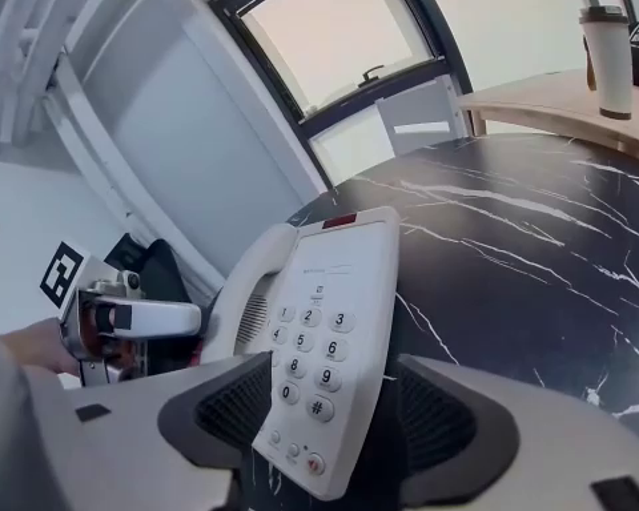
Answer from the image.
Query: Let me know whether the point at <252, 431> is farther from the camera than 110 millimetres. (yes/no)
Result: no
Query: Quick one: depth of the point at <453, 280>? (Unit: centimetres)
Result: 15.3 centimetres
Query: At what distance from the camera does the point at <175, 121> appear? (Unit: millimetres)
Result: 700 millimetres
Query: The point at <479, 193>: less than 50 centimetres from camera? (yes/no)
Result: yes
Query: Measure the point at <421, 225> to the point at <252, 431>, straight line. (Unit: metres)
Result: 0.249 metres
